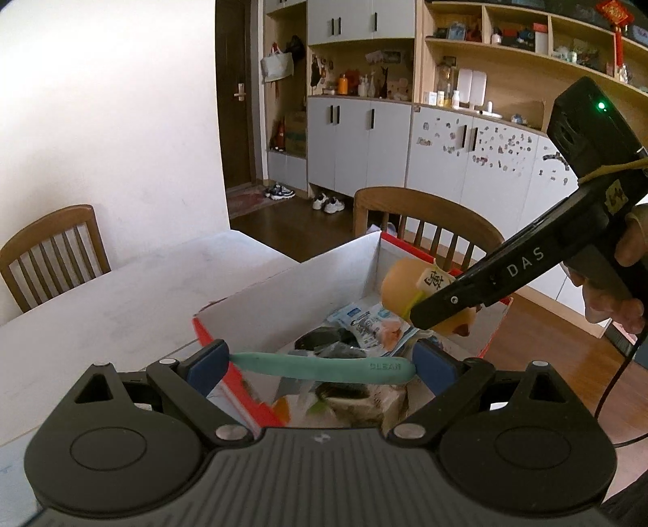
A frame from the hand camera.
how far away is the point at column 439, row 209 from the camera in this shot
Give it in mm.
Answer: 726 mm
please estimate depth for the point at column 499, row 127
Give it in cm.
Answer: 131.8 cm
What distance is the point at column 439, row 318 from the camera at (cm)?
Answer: 16.5 cm
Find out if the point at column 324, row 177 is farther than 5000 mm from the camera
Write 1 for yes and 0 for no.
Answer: 0
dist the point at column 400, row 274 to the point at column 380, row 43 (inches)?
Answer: 92.1 in
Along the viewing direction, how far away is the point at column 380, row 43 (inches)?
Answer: 69.1 in
